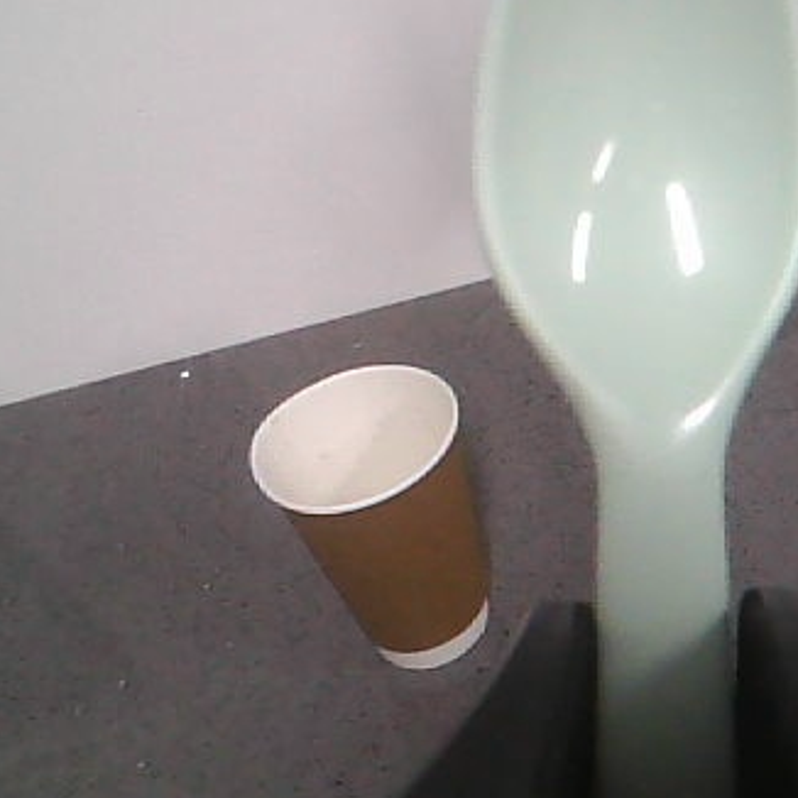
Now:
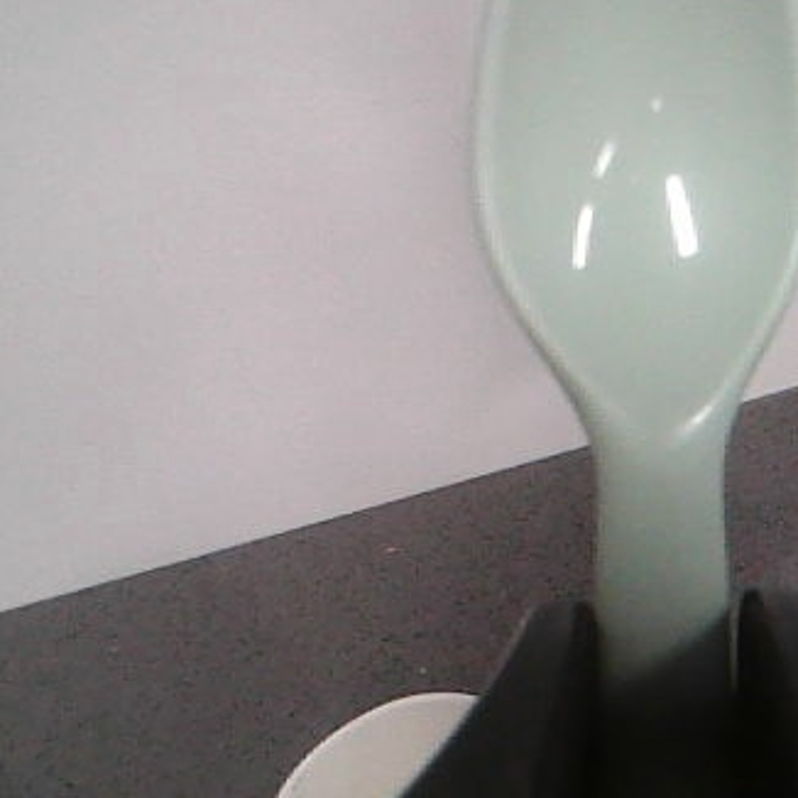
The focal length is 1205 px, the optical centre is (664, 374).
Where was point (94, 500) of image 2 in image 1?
[113, 301]
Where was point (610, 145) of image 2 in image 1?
moved
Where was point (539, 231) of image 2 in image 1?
moved
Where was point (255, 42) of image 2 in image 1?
out of view
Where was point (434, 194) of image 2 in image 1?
[386, 39]
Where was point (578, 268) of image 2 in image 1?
moved
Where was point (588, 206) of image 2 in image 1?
moved
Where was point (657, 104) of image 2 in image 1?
moved
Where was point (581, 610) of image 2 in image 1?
on the gripper
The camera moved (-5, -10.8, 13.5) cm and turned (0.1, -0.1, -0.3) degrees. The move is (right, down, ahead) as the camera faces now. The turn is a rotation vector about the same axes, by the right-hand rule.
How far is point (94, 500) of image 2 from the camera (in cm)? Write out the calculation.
Match in image 1: (113, 301)
Lens distortion: small
With the camera's turn undone = (113, 301) rotated by (-0.1, 0.1, 0.3) degrees = (116, 300)
Disparity in y = 300 - 500 = -200 px
Pixels from centre = 300 - 374 = -74 px
Depth = (focal length × move down - pixels from centre × move ahead) / disparity = (1205 × (-10.8) - (-74) × 13.5) / (-200) = (-13014 - (-999)) / (-200) = -12015 / (-200) = 60.1 cm
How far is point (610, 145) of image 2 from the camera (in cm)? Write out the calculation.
Match in image 1: it moved, so can't triangulate
Depth ≈ 12.8 cm
